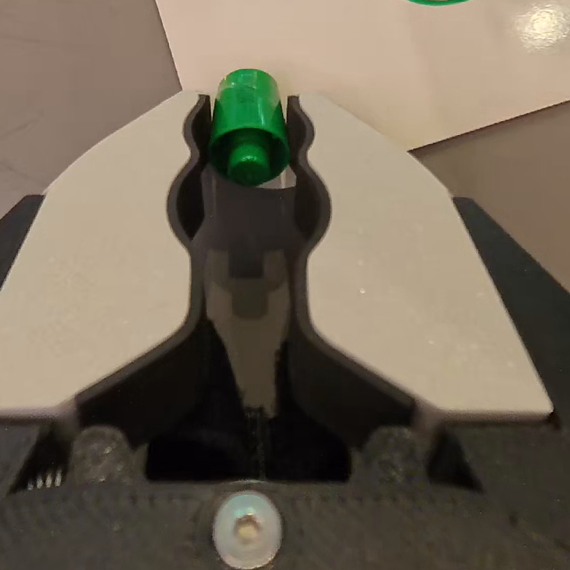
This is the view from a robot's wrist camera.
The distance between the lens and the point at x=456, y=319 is 7.8 cm.
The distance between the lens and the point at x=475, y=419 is 6.9 cm.
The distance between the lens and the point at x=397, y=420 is 7.1 cm.
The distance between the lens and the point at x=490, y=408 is 7.0 cm.
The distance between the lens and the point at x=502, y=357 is 7.4 cm.
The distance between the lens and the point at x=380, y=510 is 5.8 cm.
